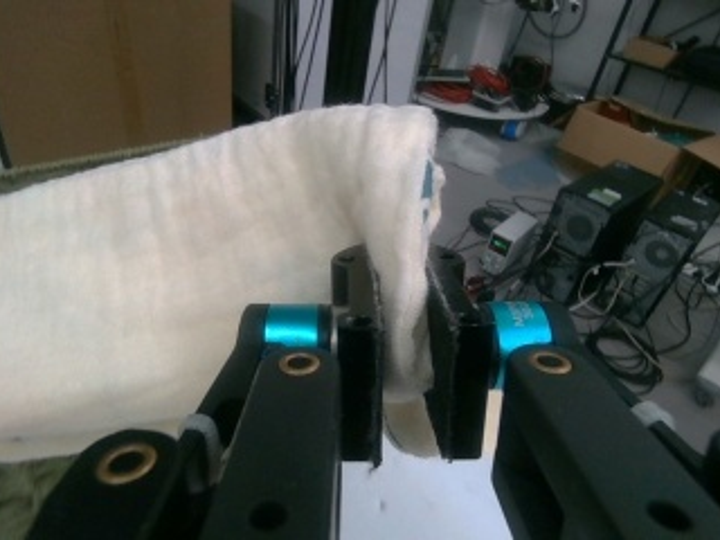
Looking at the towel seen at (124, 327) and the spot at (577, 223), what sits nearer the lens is the towel seen at (124, 327).
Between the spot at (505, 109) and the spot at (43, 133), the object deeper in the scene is the spot at (505, 109).
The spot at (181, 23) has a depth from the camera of 1.6 m.
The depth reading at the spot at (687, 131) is 2.4 m.
